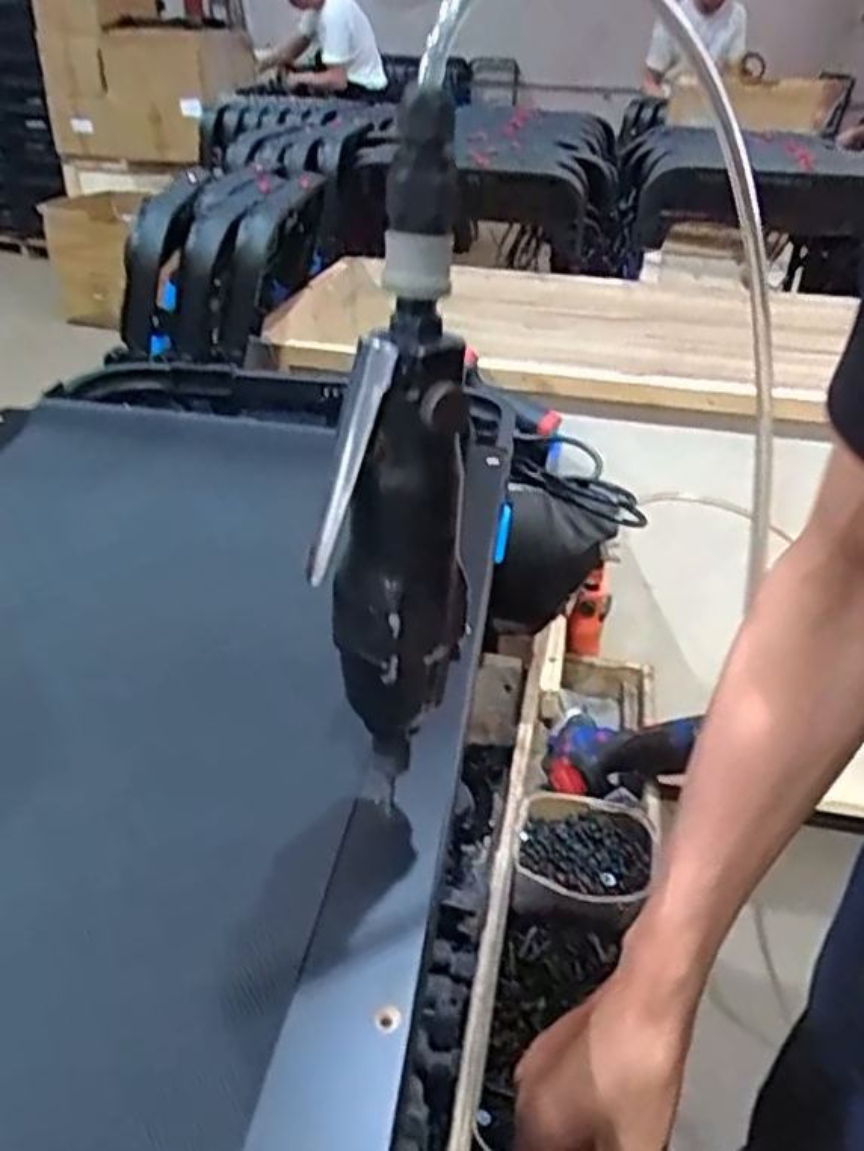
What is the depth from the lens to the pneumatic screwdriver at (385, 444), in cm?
33.2
